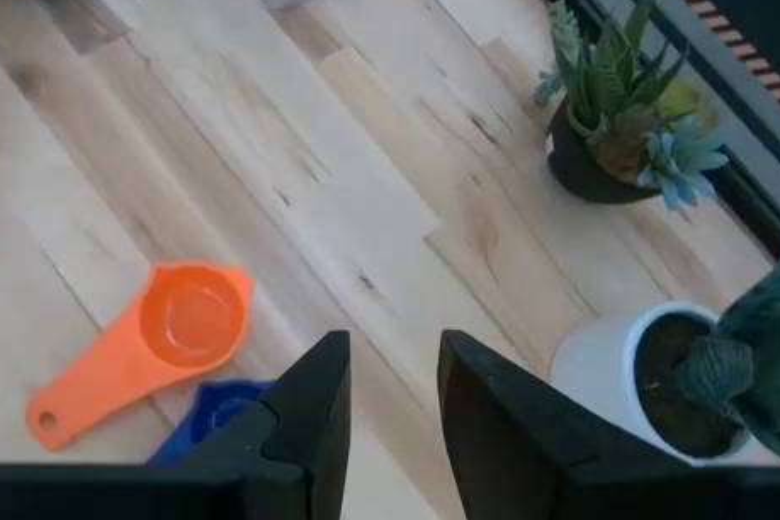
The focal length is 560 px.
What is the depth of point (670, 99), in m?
0.34
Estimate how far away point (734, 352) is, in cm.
25.6
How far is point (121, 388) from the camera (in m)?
0.29
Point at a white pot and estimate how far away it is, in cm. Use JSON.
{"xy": [593, 376], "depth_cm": 33.2}
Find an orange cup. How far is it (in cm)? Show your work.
Location: (174, 337)
Edges: (75, 438), (233, 267)
Size in the image = √((233 - 75)² + (438 - 267)²) = 233 px
Real size ≈ 12.1 cm
Depth = focal length · real size / size in the image = 560 · 12.1 / 233 = 29.1 cm
